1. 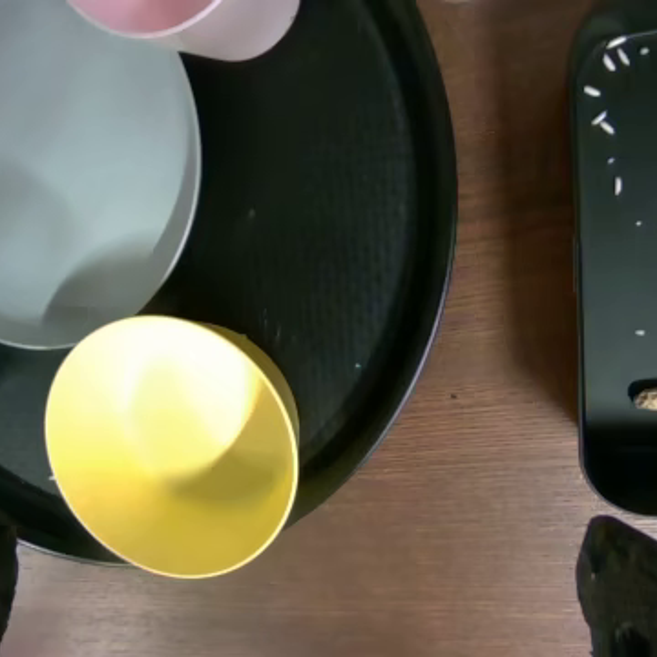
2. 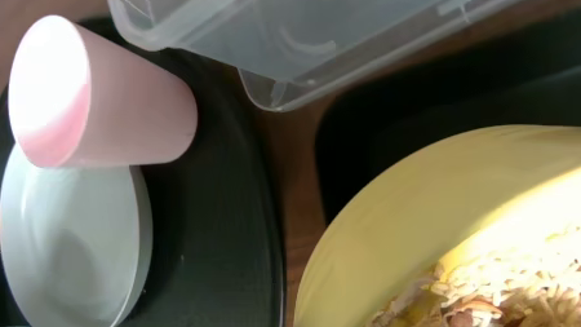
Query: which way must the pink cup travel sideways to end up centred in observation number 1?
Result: right
